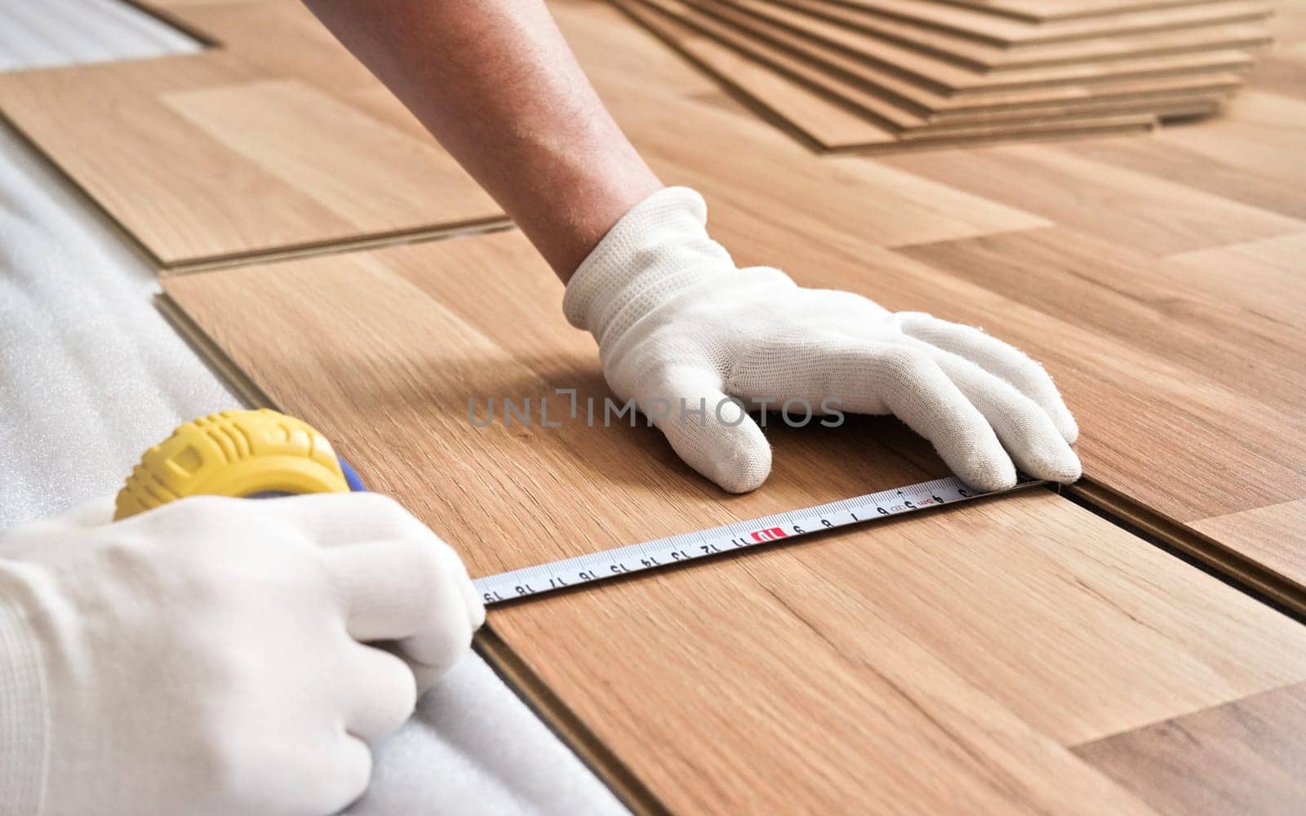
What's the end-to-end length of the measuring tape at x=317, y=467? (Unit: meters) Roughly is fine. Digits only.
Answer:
0.27
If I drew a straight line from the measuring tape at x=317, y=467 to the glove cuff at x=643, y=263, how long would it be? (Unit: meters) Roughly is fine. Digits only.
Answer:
0.20
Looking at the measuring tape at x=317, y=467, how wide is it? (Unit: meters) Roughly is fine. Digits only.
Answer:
0.06
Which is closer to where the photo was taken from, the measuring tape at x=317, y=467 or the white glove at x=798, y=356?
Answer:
measuring tape
